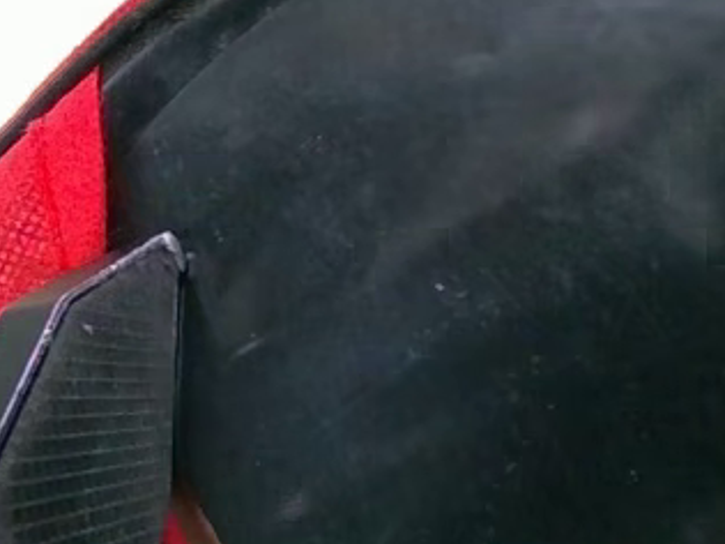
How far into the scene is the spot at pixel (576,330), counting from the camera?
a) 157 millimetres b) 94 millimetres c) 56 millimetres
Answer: b
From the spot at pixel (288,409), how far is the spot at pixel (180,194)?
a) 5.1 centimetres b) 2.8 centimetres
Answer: b
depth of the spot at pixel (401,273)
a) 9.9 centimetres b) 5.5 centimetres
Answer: a
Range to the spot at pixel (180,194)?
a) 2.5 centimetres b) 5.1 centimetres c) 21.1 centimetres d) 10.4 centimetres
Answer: d
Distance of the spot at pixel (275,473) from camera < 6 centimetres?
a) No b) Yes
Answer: a
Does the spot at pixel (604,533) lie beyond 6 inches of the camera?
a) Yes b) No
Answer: b
